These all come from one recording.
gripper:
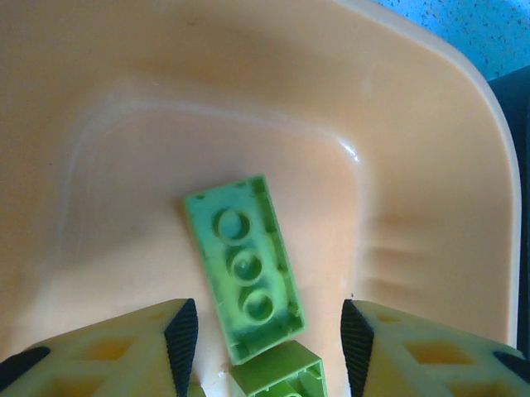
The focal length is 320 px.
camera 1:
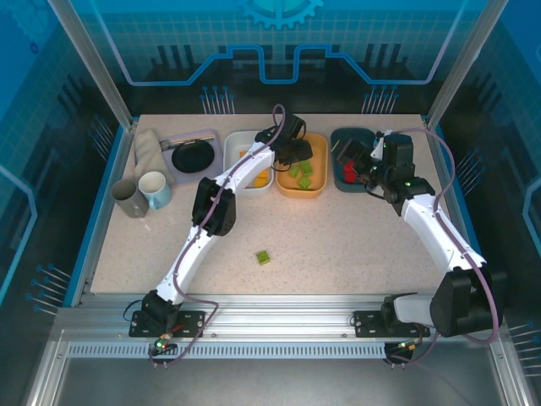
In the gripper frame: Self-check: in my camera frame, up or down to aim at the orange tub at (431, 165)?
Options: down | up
up

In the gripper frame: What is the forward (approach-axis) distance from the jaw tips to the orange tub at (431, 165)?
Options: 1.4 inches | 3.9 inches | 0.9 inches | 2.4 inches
2.4 inches

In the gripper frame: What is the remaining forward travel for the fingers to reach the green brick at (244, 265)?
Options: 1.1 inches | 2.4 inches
1.1 inches

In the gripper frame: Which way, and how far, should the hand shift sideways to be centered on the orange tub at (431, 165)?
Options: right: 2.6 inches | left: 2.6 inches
right: 2.6 inches

